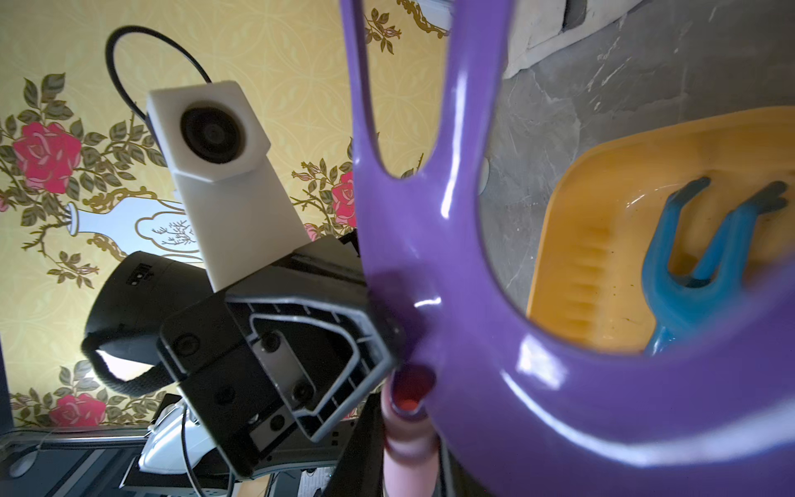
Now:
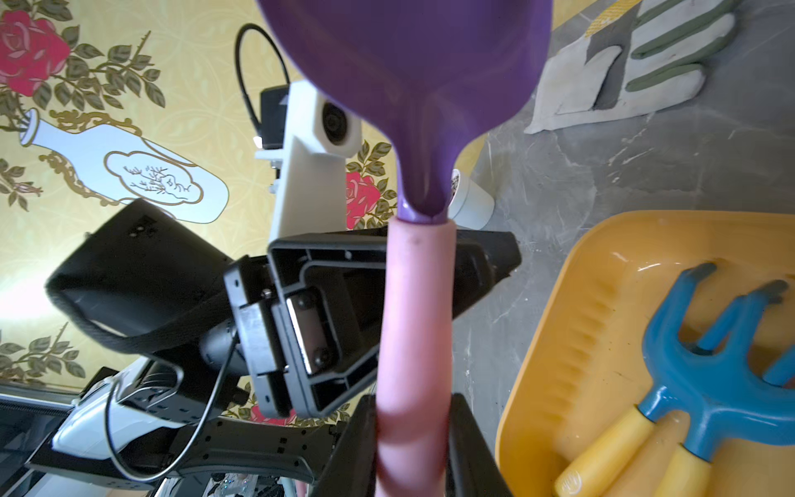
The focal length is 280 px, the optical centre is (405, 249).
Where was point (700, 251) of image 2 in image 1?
[691, 167]
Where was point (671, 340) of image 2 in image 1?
[662, 277]
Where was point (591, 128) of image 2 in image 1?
[565, 54]
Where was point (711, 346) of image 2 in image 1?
[706, 274]
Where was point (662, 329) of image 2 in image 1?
[651, 266]
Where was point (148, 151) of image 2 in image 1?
[166, 210]
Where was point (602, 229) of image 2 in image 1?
[573, 172]
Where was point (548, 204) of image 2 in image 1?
[537, 151]
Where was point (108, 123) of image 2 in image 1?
[128, 195]
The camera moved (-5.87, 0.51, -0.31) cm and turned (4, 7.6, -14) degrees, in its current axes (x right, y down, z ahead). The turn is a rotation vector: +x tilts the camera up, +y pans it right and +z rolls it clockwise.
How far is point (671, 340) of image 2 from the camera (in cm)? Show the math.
Same point in image 1: (662, 277)
Lens distortion: small
With the camera's turn undone = (662, 277) rotated by (-4, -7.6, 14) degrees = (589, 345)
Parallax in x = 589 - 671 = -82 px
Pixels from centre = 589 - 405 = 184 px
Depth = (focal length * move right - pixels from centre * move ahead) / parallax = (280 * (-5.87) - 184 * (-0.31)) / (-82) = (-1643.6 - (-57.04)) / (-82) = -1586.56 / (-82) = 19.3 cm
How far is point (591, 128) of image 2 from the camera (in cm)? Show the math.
Same point in image 1: (565, 54)
Lens distortion: small, but non-square pixels can throw off triangulation
Depth: about 36.6 cm
